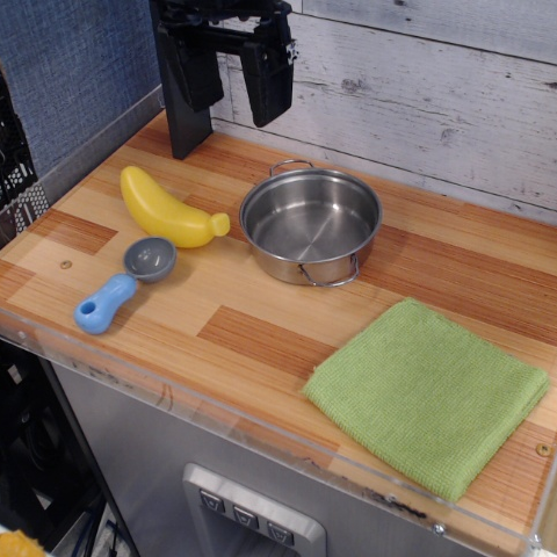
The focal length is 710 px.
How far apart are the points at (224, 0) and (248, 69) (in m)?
0.037
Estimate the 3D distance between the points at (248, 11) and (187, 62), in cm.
6.7
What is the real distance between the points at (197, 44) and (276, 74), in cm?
5.2
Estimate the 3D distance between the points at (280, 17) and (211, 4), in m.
0.040
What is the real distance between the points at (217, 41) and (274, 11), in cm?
5.0
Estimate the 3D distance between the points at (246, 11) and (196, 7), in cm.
3.3
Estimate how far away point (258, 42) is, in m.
0.373
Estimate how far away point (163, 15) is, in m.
0.419
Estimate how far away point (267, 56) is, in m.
0.378
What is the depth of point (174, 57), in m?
0.417
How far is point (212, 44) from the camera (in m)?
0.404
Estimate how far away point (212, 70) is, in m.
0.439
